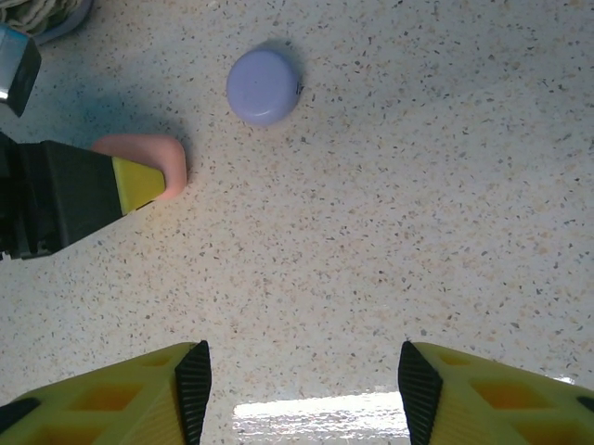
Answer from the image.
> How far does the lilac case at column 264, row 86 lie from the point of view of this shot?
I'd say 22.9 cm.
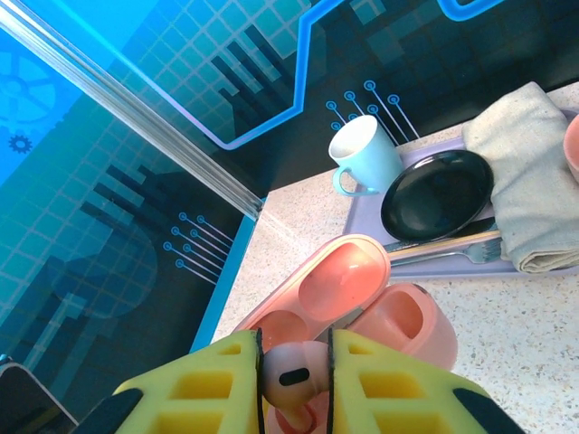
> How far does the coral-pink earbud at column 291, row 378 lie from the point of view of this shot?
I'd say 7.8 cm.
